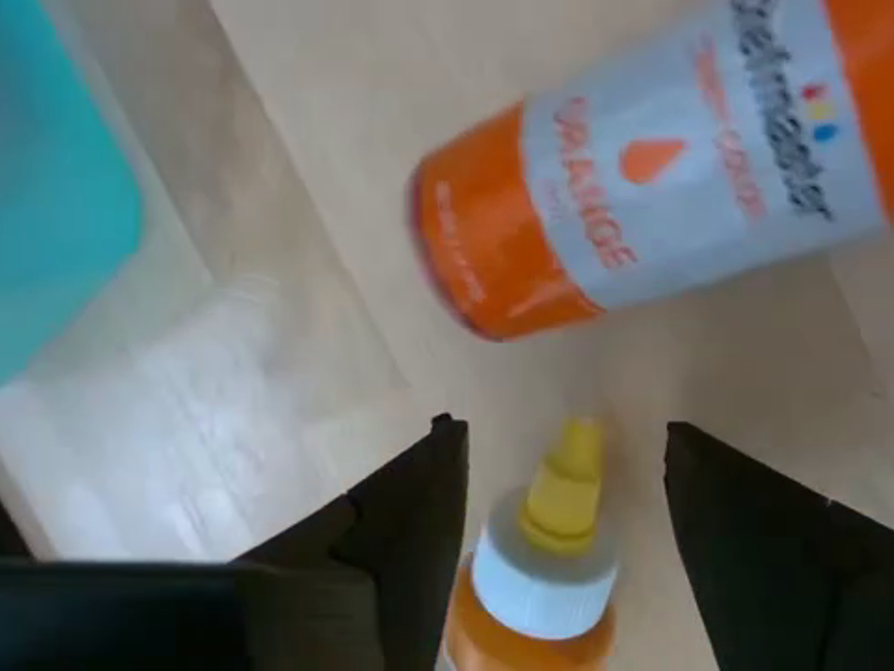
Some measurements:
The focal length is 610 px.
Turned a quarter turn counterclockwise, would the orange bottle located at (725, 159) sit above the small yellow-tipped bottle located at (537, 558) in the picture? -> yes
If you faced the camera, which of your ears, right or left, would be farther from the orange bottle located at (725, 159)? -> right
If the items were numbered upward starting from the bottom of the picture, which of the orange bottle located at (725, 159) or the small yellow-tipped bottle located at (537, 558) gets the larger number? -> the orange bottle
